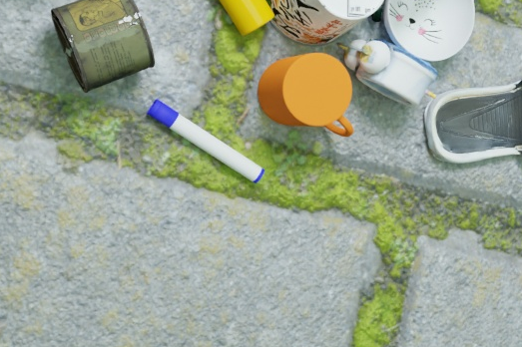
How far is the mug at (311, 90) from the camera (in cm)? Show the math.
Edge pixels: (257, 94), (352, 94)
Real size ≈ 10.5 cm
Size in pixels = 352 - 257 = 95 px
Focal length ≈ 920 px
Distance = focal length · real size / size in pixels = 920 · 10.5 / 95 = 101.7 cm
